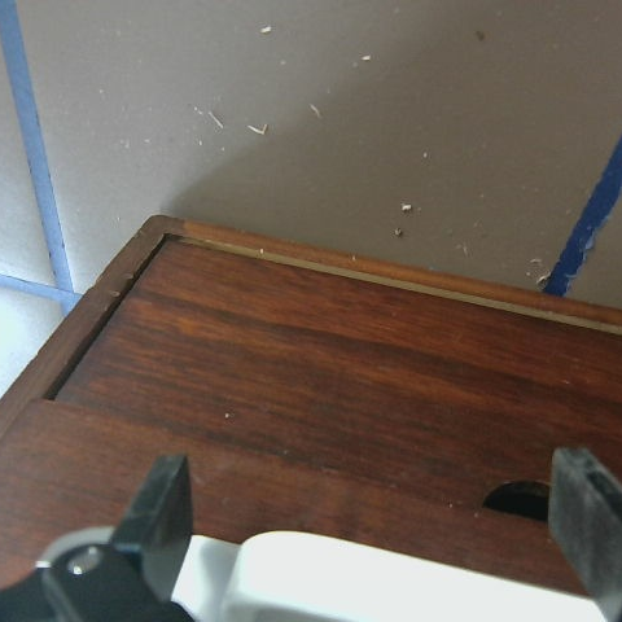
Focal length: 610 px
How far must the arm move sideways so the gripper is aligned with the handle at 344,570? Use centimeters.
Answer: Left 0.7 cm
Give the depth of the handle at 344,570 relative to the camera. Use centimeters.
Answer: Around 16.5 cm
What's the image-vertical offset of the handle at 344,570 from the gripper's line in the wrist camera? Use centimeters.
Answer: Down 3.3 cm
